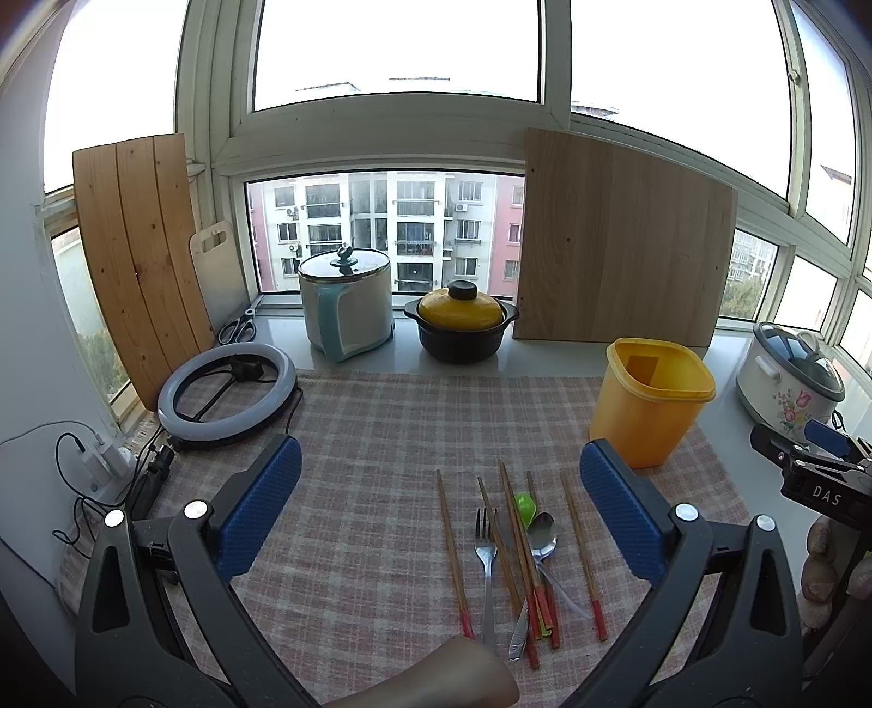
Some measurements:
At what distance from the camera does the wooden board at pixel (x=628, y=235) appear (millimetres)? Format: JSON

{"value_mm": 563}

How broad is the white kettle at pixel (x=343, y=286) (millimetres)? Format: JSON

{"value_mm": 156}

